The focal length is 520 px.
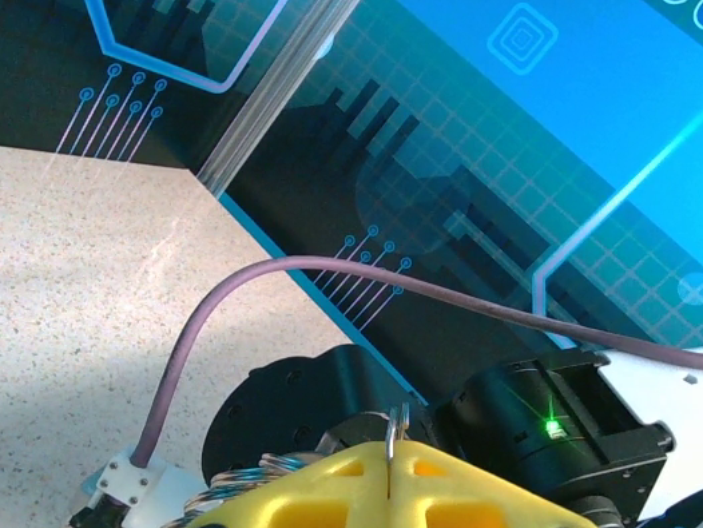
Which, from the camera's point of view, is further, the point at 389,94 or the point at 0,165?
the point at 389,94

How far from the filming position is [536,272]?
725 millimetres

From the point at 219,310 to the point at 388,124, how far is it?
1.262 feet

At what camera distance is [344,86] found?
82.2cm

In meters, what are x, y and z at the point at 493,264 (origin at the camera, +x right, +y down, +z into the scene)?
(0.208, 0.000, 0.749)

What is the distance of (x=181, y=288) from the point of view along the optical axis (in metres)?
0.607

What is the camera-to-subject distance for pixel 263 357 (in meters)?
0.605

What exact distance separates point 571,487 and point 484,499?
14.2 cm

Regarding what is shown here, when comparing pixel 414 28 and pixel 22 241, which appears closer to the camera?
pixel 22 241

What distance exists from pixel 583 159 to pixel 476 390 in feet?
1.839

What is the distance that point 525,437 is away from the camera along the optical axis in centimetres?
20.4

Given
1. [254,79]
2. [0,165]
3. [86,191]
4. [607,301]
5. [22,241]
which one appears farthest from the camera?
[254,79]

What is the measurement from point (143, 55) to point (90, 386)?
1.382ft

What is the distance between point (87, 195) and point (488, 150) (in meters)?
0.525

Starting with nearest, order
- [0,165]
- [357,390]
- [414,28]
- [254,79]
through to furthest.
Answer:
[357,390] < [0,165] < [414,28] < [254,79]

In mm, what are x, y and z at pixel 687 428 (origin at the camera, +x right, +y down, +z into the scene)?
(140, 68, 205)

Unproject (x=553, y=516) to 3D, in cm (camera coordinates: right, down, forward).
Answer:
(2.6, 3.2, 6.3)

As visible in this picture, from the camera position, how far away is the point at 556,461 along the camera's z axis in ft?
0.625

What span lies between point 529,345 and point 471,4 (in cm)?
49.2

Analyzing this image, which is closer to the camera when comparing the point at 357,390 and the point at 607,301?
the point at 357,390

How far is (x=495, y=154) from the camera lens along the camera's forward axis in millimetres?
737

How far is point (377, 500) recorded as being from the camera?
0.069m

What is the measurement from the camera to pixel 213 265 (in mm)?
692
